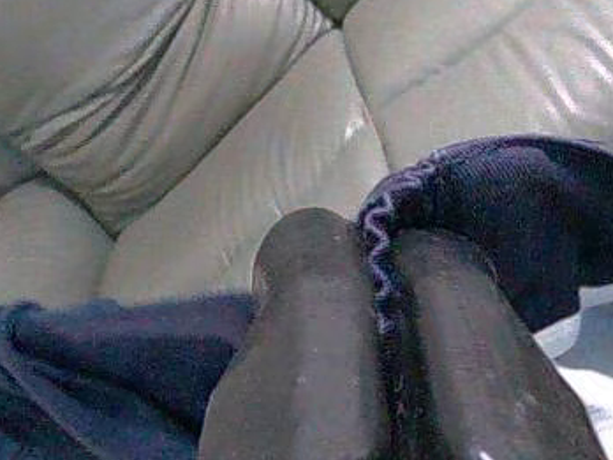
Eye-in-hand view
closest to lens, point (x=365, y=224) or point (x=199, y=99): point (x=365, y=224)
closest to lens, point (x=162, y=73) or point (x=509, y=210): point (x=509, y=210)
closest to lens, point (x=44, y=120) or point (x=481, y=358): point (x=481, y=358)
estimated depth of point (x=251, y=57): 937 mm
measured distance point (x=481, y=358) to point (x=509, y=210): 42 mm
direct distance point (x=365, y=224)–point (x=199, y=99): 891 mm
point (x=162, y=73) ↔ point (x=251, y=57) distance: 120 mm
